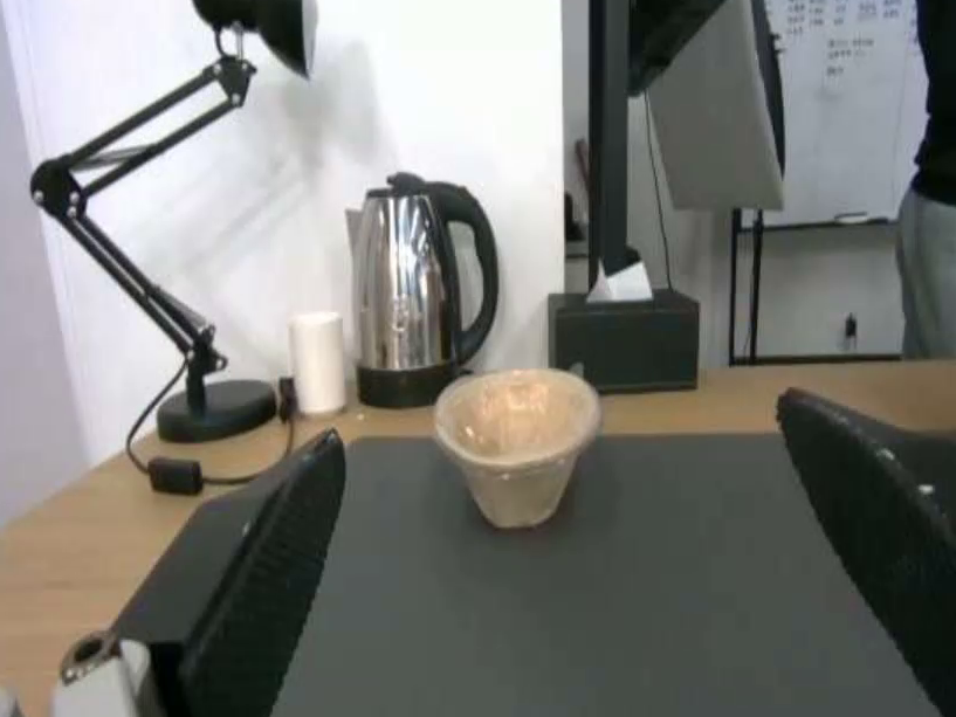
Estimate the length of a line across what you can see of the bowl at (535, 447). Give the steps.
Actual size ≈ 10.8 cm
Endpoints: (447, 454), (587, 444)
Size in the image = √((587 - 447)² + (454 - 444)²) = 140 px
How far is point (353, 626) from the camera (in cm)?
36.8
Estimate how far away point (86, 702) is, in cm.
6.5
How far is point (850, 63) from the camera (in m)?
2.502
